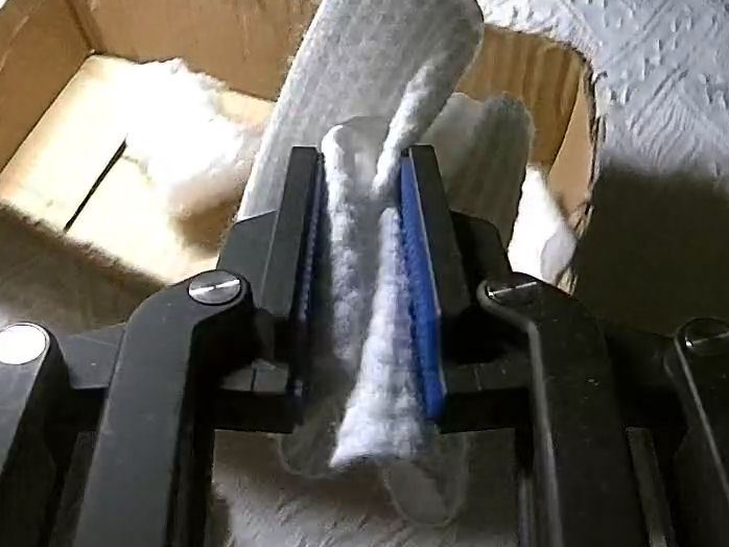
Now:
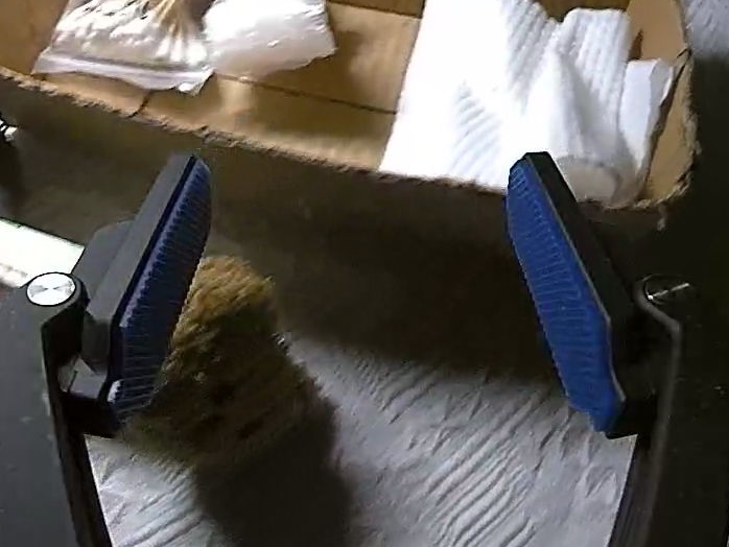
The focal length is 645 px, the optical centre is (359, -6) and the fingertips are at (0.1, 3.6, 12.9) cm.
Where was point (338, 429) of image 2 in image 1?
[234, 525]
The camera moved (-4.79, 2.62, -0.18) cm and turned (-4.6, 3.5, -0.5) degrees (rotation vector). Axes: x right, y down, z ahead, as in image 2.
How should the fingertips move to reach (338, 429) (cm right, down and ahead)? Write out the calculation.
In image 1: (234, 525)
Lens distortion: too large to triangulate
Estimated depth: about 17.3 cm
Right of the camera: about -0.7 cm
Down from the camera: about 14.1 cm
Offset = (right, down, depth) - fingertips = (-0.7, 14.1, 17.3) - (0.1, 3.6, 12.9) = (-0.8, 10.5, 4.4) cm
Between the fingers? no
